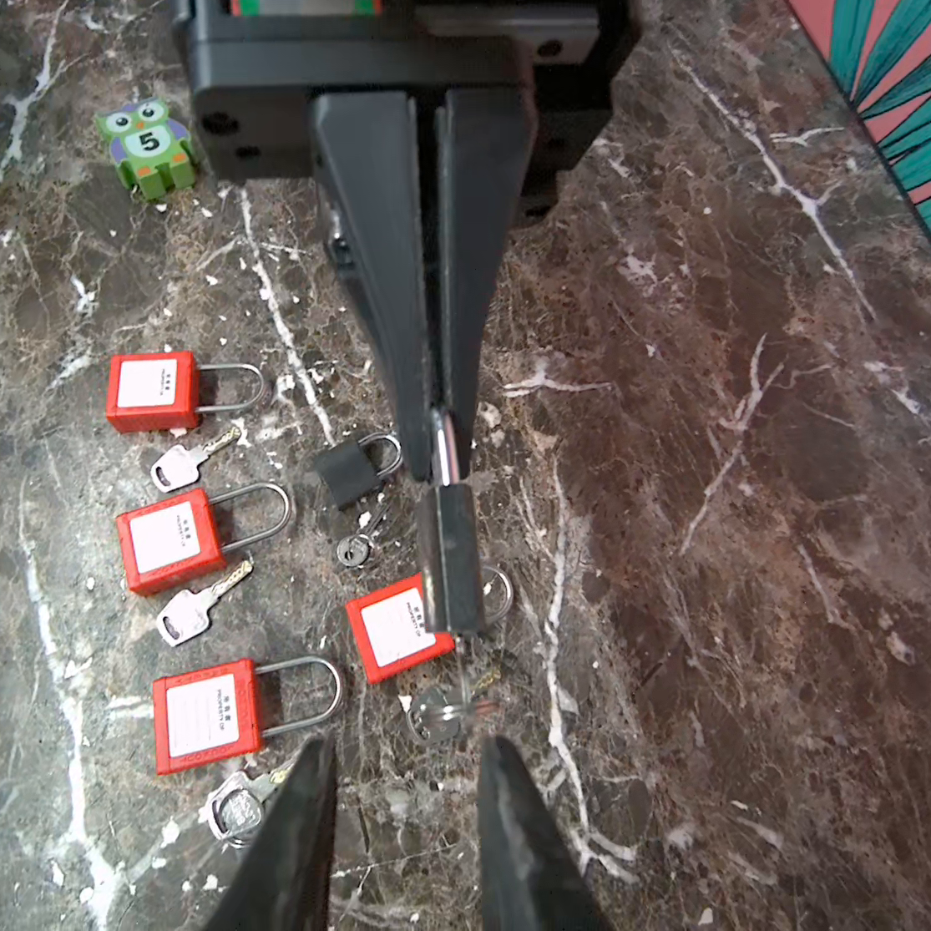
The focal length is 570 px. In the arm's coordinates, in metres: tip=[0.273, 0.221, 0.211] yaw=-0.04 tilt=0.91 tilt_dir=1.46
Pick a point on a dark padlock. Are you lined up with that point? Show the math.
Dark padlock: pixel (344, 466)
Going straight down, the gripper lands at: (354, 739)
Gap right in the picture ≈ -0.010 m
Gap up in the picture ≈ 0.130 m
Picture right, in the arm's axes = (cos(yaw), sin(yaw)) = (cos(-0.04), sin(-0.04)) = (0.999, -0.040)
Picture up, in the arm's axes = (-sin(yaw), cos(yaw)) = (0.040, 0.999)
Move = gap right × picture right + gap up × picture up = -0.010 × (0.999, -0.040) + 0.130 × (0.040, 0.999) = (-0.005, 0.130) m
Target = tip + move = (0.273, 0.221) + (-0.005, 0.130) = (0.268, 0.351) m
Length of the move = √((-0.005)² + 0.130²) = 0.130 m
Lined up (within 0.02 m)? 0.130 ≥ 0.02, so no
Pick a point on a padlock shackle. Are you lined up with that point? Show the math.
Padlock shackle: pixel (294, 661)
Going straight down, the gripper lands at: (354, 739)
Gap right in the picture ≈ -0.031 m
Gap up in the picture ≈ 0.033 m
Picture right, in the arm's axes = (cos(yaw), sin(yaw)) = (cos(-0.04), sin(-0.04)) = (0.999, -0.040)
Picture up, in the arm's axes = (-sin(yaw), cos(yaw)) = (0.040, 0.999)
Move = gap right × picture right + gap up × picture up = -0.031 × (0.999, -0.040) + 0.033 × (0.040, 0.999) = (-0.030, 0.034) m
Target = tip + move = (0.273, 0.221) + (-0.030, 0.034) = (0.243, 0.255) m
Length of the move = √((-0.030)² + 0.034²) = 0.045 m
Lined up (within 0.02 m)? 0.045 ≥ 0.02, so no
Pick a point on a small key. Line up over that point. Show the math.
Small key: pixel (177, 466)
Going straight down, the gripper lands at: (354, 739)
Gap right in the picture ≈ -0.105 m
Gap up in the picture ≈ 0.132 m
Picture right, in the arm's axes = (cos(yaw), sin(yaw)) = (cos(-0.04), sin(-0.04)) = (0.999, -0.040)
Picture up, in the arm's axes = (-sin(yaw), cos(yaw)) = (0.040, 0.999)
Move = gap right × picture right + gap up × picture up = -0.105 × (0.999, -0.040) + 0.132 × (0.040, 0.999) = (-0.100, 0.136) m
Target = tip + move = (0.273, 0.221) + (-0.100, 0.136) = (0.173, 0.357) m
Length of the move = √((-0.100)² + 0.136²) = 0.169 m
Already lined up (within 0.02 m)? 0.169 ≥ 0.02, so no
